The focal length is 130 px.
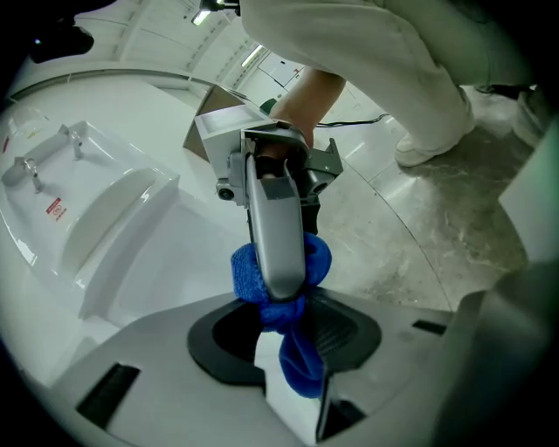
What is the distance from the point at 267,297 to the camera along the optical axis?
72 millimetres

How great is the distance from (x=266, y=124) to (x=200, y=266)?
0.36 m

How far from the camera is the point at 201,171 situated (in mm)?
790

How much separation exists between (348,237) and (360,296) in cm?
14.5

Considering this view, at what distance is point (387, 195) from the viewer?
277mm

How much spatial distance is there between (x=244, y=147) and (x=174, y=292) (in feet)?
1.23

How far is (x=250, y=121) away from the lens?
9.6 centimetres

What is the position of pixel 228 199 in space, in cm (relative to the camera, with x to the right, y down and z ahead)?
(-6.4, -2.8, 15.2)

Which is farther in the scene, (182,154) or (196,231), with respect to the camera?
(182,154)

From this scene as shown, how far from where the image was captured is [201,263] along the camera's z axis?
0.31 m

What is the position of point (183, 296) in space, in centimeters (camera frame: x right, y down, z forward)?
(-25.2, 19.2, 27.0)

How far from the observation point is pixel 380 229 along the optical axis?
0.841 ft

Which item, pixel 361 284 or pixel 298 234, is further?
pixel 361 284

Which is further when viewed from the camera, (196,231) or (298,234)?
(196,231)

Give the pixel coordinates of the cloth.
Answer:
(301, 370)

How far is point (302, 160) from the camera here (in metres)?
0.11

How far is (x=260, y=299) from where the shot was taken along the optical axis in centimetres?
7.0

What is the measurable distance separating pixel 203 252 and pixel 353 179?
504 mm
